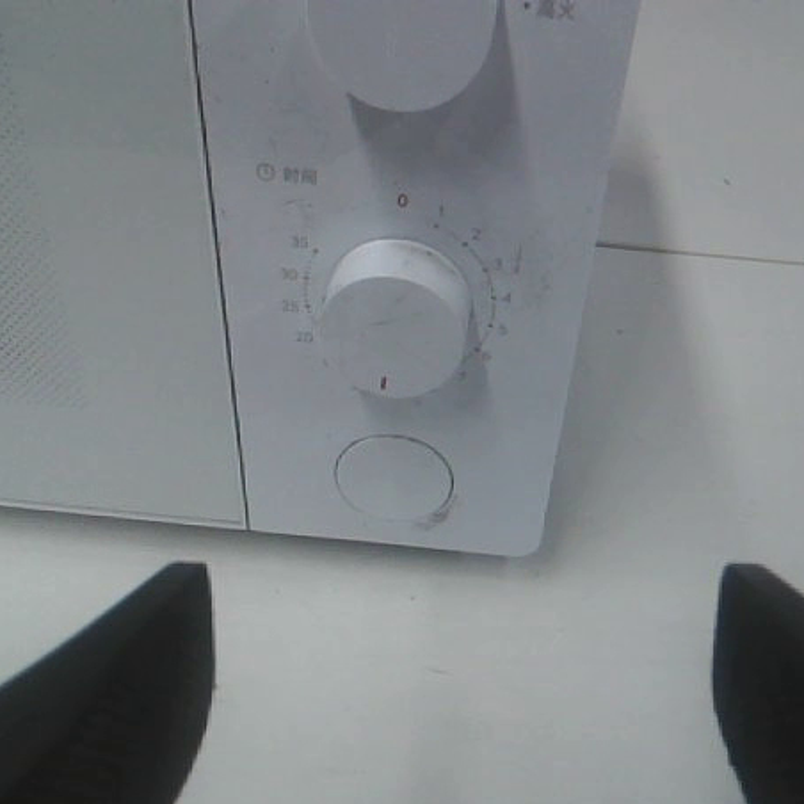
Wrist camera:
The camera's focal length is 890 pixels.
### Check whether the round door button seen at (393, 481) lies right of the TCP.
No.

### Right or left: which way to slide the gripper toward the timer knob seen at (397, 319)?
left

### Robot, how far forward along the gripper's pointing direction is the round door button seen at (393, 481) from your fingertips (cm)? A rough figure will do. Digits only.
14

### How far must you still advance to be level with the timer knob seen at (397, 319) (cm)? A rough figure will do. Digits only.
10

